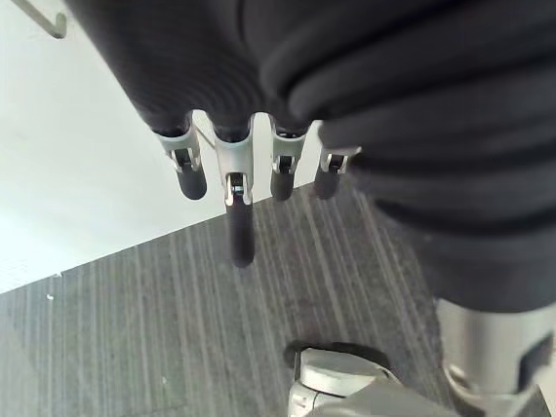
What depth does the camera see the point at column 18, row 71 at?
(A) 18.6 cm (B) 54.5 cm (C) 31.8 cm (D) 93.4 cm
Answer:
(C)
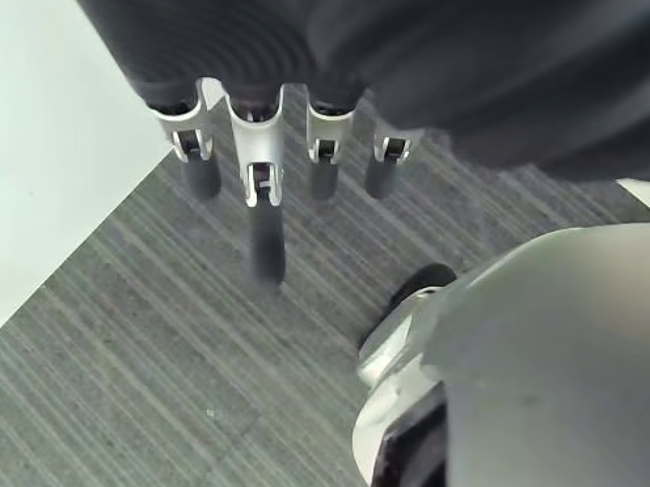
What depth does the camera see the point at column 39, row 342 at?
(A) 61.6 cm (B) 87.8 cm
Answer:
(A)
